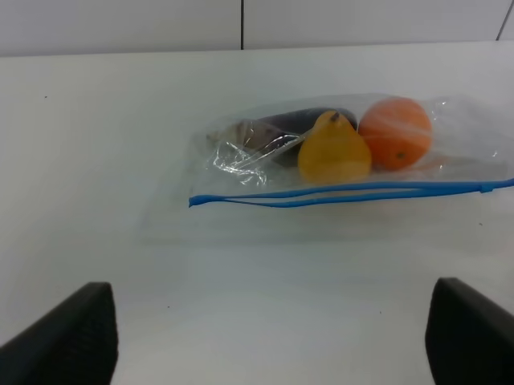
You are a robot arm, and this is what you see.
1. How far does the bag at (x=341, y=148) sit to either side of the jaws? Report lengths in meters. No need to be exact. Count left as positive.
-0.08
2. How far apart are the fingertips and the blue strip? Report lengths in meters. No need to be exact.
0.43
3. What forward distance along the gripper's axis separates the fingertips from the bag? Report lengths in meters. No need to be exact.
0.35
